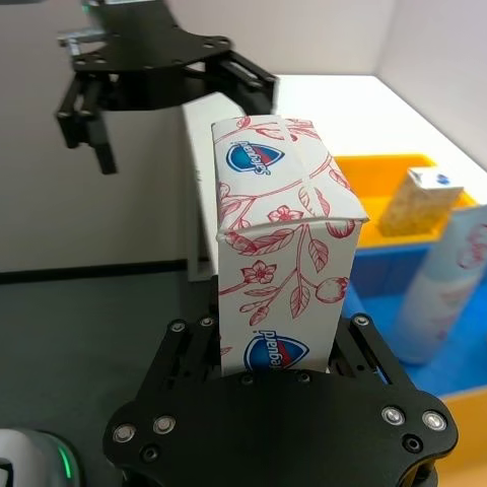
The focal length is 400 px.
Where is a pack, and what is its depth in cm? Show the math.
Location: (279, 237)
Edges: (218, 246), (358, 241)
Apparent span = √((358 - 218)² + (246 - 241)²) = 140 px
Real span ≈ 3.5 cm
Distance from the camera = focal length × real span / apparent span = 400 × 3.5 / 140 = 10.0 cm
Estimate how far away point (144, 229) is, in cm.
120.6
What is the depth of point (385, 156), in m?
0.54
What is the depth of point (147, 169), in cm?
106.2
